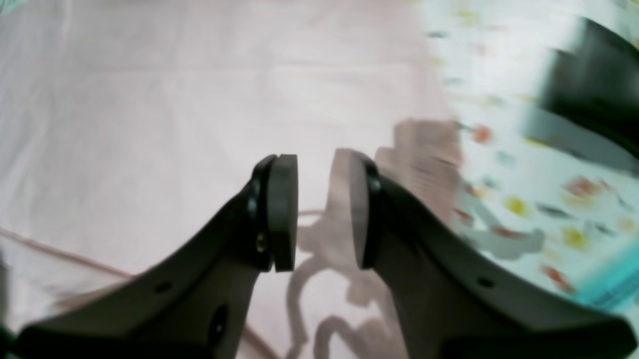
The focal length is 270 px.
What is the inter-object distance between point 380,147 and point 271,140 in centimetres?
8.3

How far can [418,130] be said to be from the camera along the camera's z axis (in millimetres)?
195

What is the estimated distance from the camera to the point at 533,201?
178 mm

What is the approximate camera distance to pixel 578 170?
0.174 metres

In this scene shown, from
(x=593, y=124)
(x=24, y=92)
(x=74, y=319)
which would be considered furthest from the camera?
(x=24, y=92)

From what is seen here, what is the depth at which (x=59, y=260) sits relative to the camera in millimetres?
224

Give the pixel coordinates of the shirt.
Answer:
(150,124)

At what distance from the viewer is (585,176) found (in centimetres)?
17.3

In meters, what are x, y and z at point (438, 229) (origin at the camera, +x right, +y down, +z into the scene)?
(0.032, 0.013, 0.073)

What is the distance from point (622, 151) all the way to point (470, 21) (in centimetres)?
12.9

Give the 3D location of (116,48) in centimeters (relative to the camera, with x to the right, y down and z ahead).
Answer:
(-17.5, -11.3, 23.4)

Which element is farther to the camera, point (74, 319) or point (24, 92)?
point (24, 92)

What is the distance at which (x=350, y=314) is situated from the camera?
0.643 ft

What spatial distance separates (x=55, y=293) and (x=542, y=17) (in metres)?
0.426

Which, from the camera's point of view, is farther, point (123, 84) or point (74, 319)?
point (123, 84)

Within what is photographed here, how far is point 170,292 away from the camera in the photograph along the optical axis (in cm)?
5.4

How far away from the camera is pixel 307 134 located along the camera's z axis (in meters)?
0.209

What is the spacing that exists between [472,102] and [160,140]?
0.787 ft
